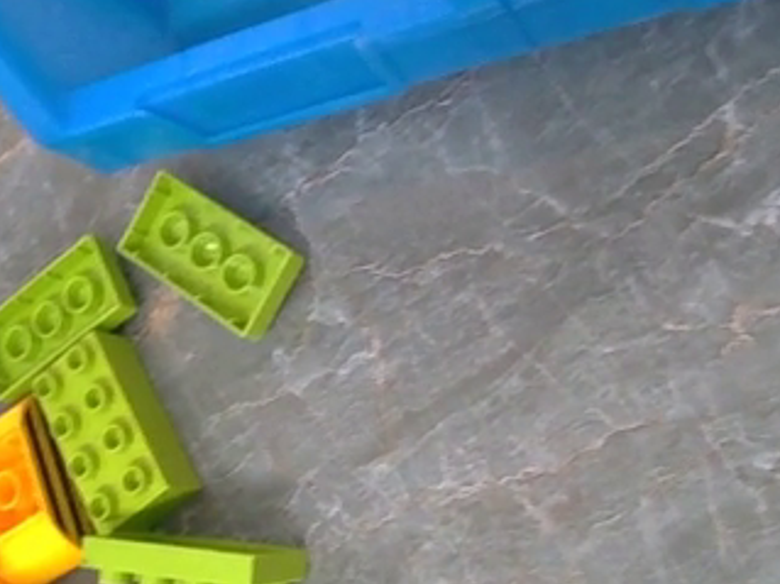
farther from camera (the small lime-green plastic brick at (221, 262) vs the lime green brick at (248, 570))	the small lime-green plastic brick
